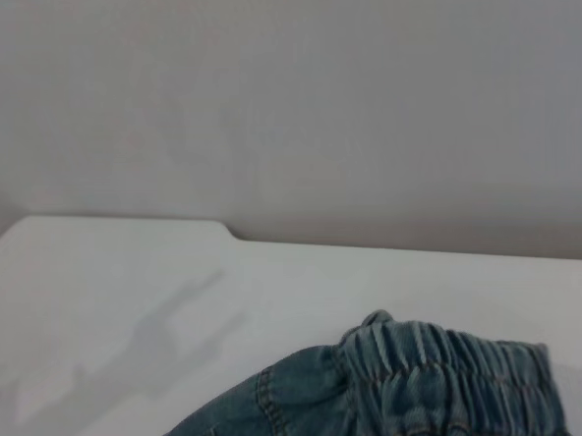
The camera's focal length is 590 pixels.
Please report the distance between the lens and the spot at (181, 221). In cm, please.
60.9 cm
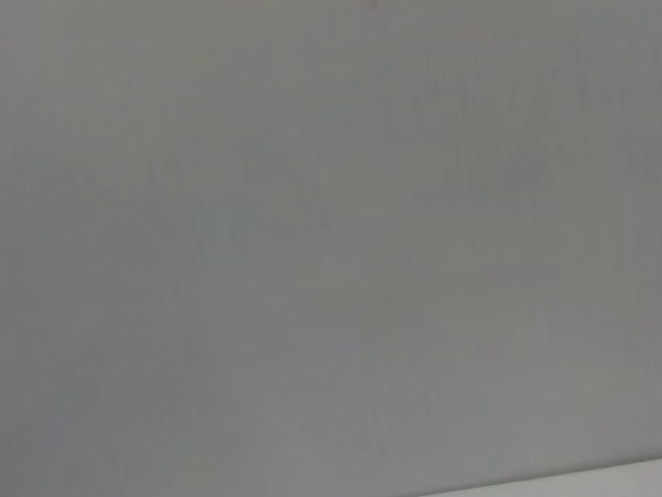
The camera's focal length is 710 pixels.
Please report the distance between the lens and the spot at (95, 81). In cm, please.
31.1 cm
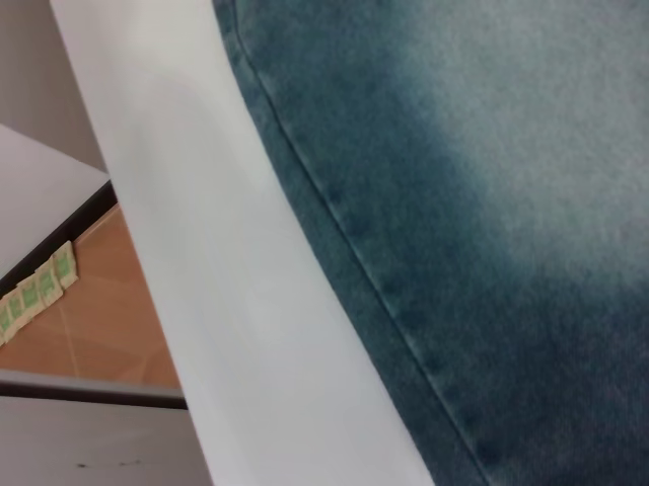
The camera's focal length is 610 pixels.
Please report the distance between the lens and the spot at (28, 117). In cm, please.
113.8 cm
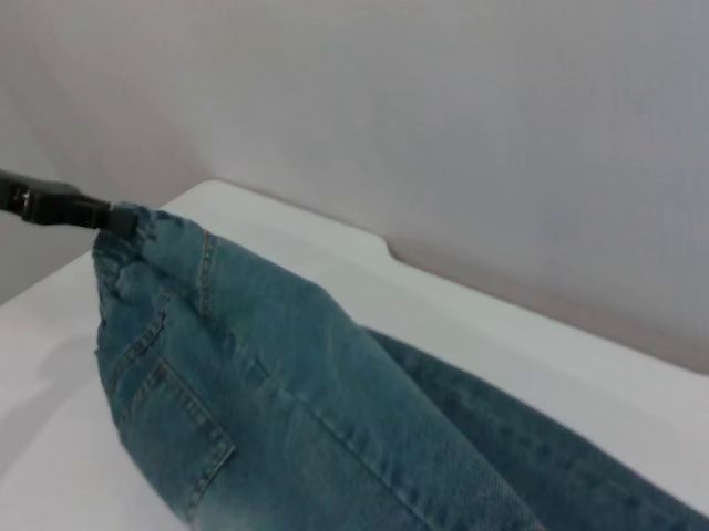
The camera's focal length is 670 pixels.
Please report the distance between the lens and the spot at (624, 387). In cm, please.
46.6 cm
